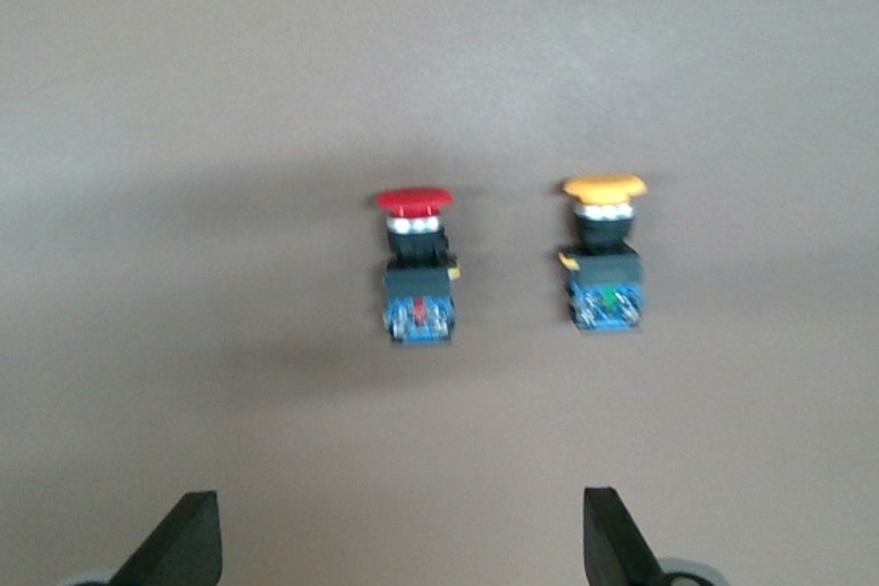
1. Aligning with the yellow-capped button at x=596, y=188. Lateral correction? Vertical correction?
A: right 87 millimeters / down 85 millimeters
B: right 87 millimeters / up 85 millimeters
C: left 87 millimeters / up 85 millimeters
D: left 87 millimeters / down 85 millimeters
B
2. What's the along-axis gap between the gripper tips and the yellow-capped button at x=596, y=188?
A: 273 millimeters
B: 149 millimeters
B
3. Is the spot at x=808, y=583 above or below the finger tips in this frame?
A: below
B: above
A
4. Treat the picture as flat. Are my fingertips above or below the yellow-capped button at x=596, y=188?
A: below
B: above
A
